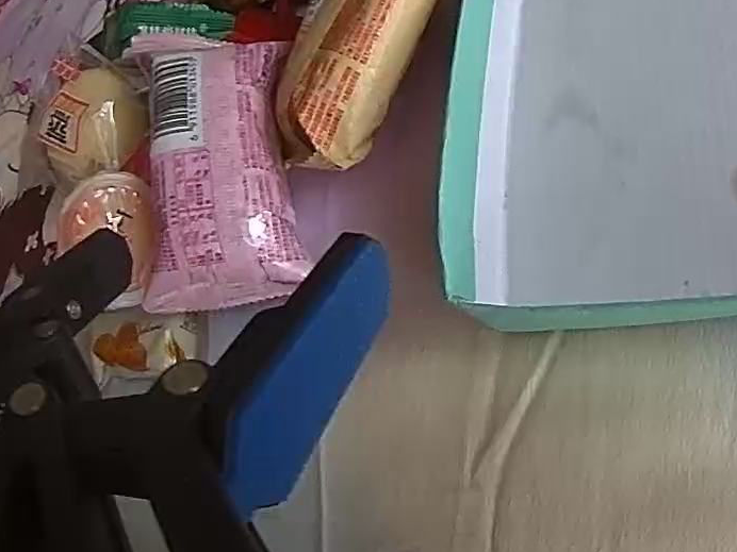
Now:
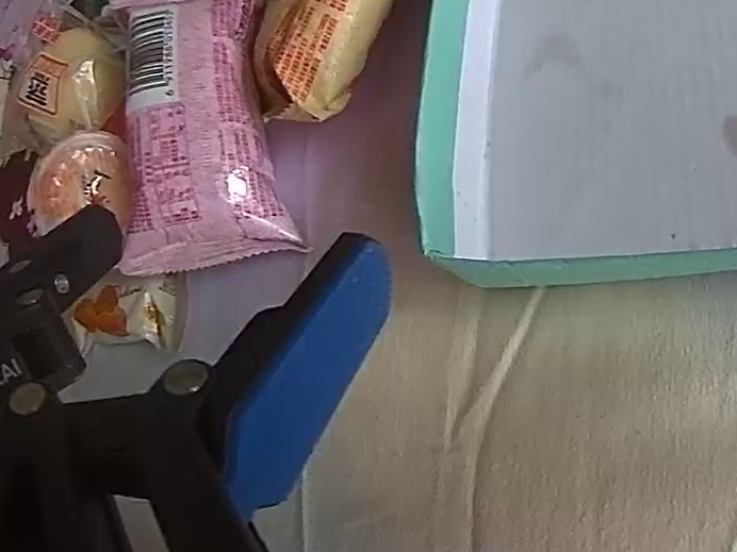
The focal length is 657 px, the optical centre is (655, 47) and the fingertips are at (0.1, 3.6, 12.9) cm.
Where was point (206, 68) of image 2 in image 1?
[230, 115]
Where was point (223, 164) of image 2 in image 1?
[246, 209]
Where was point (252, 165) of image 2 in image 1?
[275, 210]
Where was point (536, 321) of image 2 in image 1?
[554, 364]
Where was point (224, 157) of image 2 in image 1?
[248, 202]
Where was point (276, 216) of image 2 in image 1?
[298, 260]
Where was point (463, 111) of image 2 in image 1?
[483, 164]
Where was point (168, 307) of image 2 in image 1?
[189, 345]
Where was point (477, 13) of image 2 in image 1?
[495, 70]
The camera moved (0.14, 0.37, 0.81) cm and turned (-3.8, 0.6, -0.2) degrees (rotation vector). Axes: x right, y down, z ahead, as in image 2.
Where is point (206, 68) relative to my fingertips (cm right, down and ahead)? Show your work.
In image 1: (230, 115)
Lens distortion: too large to triangulate
Depth ≈ 17.2 cm
Right of the camera ≈ -14.2 cm
Down from the camera ≈ 0.7 cm
Offset = (right, down, depth) - fingertips = (-14.2, 0.7, 17.2) - (0.1, 3.6, 12.9) = (-14.3, -2.9, 4.3) cm
Would the fingertips close on that exact spot? no
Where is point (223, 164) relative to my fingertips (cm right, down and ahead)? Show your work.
In image 1: (246, 209)
Lens distortion: too large to triangulate
Depth ≈ 16.2 cm
Right of the camera ≈ -12.8 cm
Down from the camera ≈ 3.5 cm
Offset = (right, down, depth) - fingertips = (-12.8, 3.5, 16.2) - (0.1, 3.6, 12.9) = (-12.9, -0.1, 3.3) cm
Would the fingertips close on that exact spot? no
